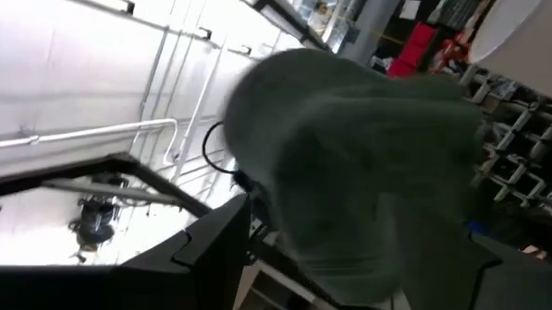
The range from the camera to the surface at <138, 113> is 2.73 m.
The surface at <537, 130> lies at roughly 1.86 m from the camera.
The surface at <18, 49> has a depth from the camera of 1.68 m.
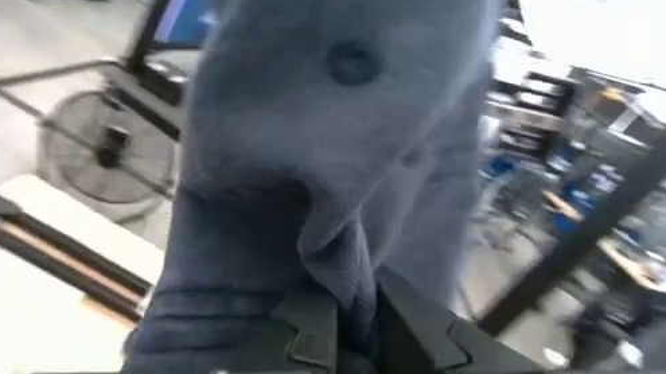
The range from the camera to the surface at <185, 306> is 0.10 m.
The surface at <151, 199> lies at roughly 2.23 m from the camera.
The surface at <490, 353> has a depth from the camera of 0.06 m.
